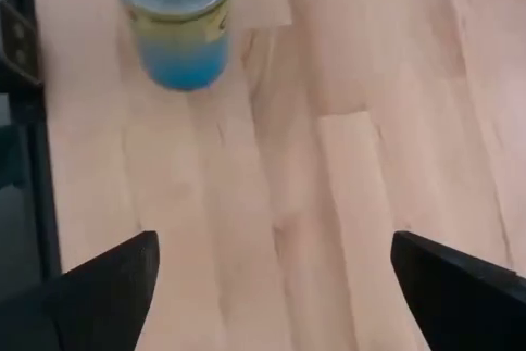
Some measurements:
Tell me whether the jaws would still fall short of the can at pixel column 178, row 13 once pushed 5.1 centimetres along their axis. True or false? true
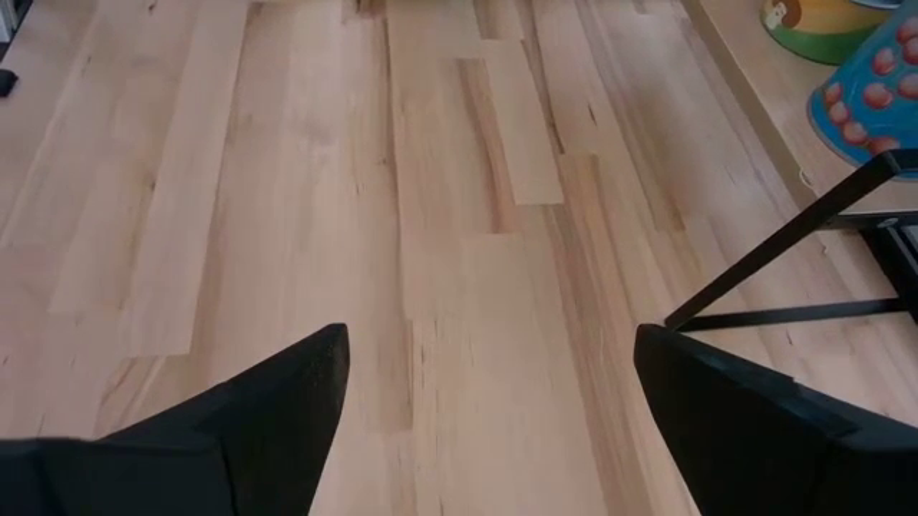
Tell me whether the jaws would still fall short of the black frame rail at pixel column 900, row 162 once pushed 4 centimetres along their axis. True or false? true
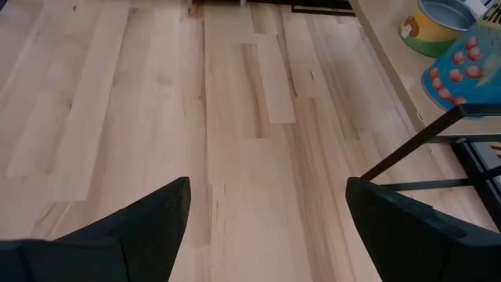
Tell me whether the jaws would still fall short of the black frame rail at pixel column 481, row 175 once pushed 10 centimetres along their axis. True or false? true
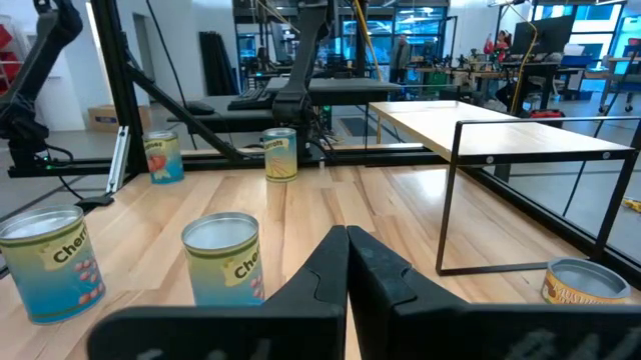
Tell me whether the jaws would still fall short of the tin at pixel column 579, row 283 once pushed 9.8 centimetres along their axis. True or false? true
